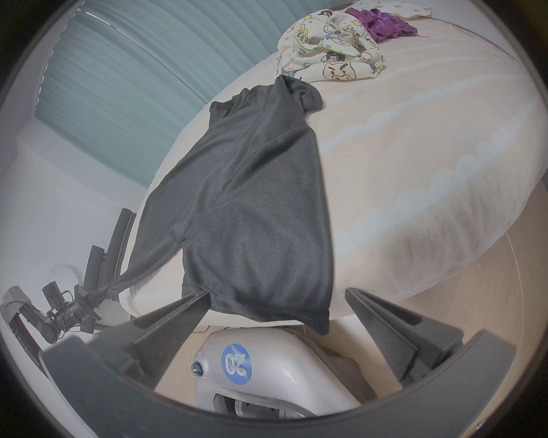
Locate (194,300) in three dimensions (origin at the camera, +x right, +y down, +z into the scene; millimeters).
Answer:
(-46, 47, 73)

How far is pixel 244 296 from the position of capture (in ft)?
0.340

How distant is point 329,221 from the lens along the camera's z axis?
9.0 cm

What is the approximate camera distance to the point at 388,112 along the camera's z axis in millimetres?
93

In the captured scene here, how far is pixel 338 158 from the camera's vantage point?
0.342 ft

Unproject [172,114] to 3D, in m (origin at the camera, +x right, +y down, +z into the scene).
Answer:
(-1.115, -1.157, 1.216)

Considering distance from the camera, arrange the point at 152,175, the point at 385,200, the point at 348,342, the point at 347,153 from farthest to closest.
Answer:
the point at 152,175 > the point at 348,342 > the point at 347,153 > the point at 385,200

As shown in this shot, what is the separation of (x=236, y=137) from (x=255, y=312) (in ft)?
0.797

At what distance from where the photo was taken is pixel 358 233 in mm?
79

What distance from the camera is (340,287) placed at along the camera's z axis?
8.2 centimetres

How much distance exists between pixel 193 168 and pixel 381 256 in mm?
340

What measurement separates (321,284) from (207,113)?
0.879 m

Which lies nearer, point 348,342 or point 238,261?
point 238,261

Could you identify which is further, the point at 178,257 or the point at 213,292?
the point at 178,257

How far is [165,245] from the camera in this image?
20.6cm

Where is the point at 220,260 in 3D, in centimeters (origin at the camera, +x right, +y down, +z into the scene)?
(-4.6, 3.6, 12.3)

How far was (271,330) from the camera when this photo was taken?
0.276 meters

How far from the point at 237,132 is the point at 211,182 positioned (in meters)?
0.112

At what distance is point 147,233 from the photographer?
12.24 inches

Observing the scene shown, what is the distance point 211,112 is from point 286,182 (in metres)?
0.406

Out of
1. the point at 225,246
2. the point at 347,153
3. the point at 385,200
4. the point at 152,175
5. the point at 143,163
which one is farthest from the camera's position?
the point at 152,175

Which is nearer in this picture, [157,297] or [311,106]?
[311,106]

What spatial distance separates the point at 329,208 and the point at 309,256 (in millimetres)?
34
